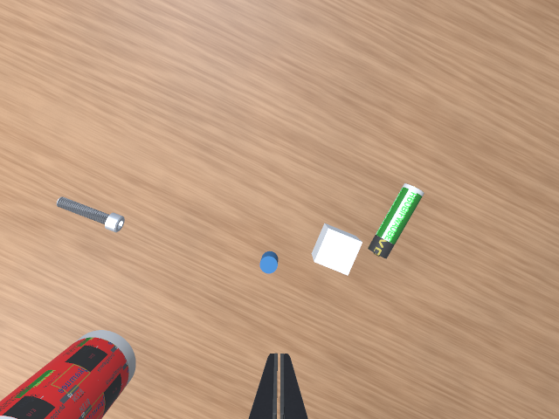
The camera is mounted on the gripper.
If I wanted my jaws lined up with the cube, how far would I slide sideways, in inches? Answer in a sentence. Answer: The sideways correction needed to align the end effector with the cube is 1.8 in right.
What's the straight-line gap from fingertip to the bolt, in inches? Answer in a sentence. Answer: The gap from the gripper tips to the bolt is around 9.4 in.
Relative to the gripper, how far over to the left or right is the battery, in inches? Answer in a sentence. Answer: The sideways correction needed to align the end effector with the battery is 3.8 in right.
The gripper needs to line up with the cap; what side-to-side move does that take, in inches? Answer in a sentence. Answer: Taken left-right from the claw, the cap is located 0.4 in left.
